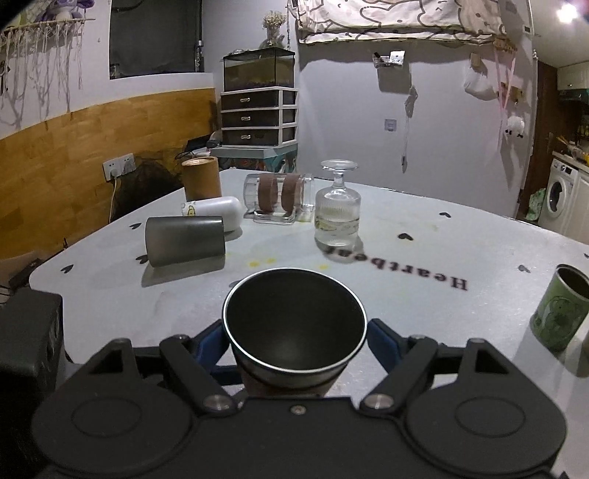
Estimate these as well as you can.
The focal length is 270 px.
**Question:** Could you work out the distance between the surface at (x=411, y=119) and the surface at (x=302, y=105)?
Options: 0.530 meters | 1.061 meters
**Answer:** 0.530 meters

**Question:** What's the distance to the surface at (x=509, y=247) from the camera position?
Options: 0.414 meters | 0.219 meters
**Answer:** 0.414 meters

**Question:** is the surface at (x=291, y=109) closer than 2 meters to the camera
Options: No | Yes
**Answer:** Yes

**Question:** What distance separates the surface at (x=284, y=149) from the camera?
Options: 1.226 meters | 0.748 meters
**Answer:** 1.226 meters

**Question:** Estimate the camera's range to the surface at (x=411, y=119).
Options: 5.082 meters | 1.752 meters | 1.029 meters | 2.984 meters
**Answer:** 1.029 meters

**Question:** which one is more distant the surface at (x=417, y=313) or the surface at (x=302, y=105)
Options: the surface at (x=417, y=313) | the surface at (x=302, y=105)
**Answer:** the surface at (x=302, y=105)

